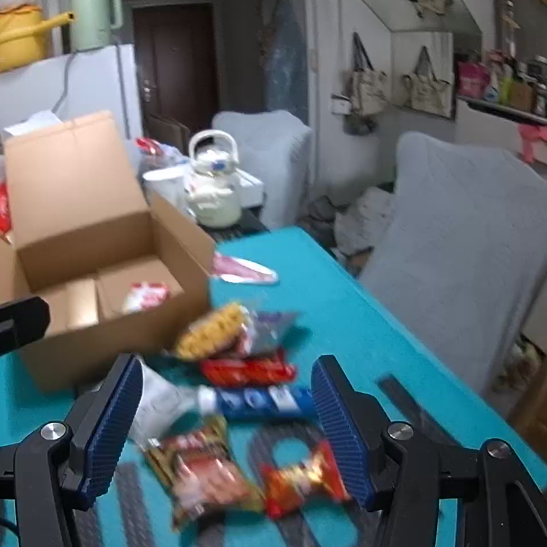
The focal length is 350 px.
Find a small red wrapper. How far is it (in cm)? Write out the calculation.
Location: (264, 370)
Opposite edges: (206, 377), (293, 364)
Size in the image = √((293 − 206)² + (377 − 364)²) = 88 px
Physical size ≈ 8.7 cm
Distance from the camera = focal length × physical size ÷ size in the image = 350 × 8.7 ÷ 88 = 34.6 cm
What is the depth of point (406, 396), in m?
0.322
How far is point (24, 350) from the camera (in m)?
0.320
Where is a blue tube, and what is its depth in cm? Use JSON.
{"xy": [280, 401], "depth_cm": 31.5}
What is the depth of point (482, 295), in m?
0.526
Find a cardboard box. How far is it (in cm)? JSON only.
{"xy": [85, 235], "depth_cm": 53.8}
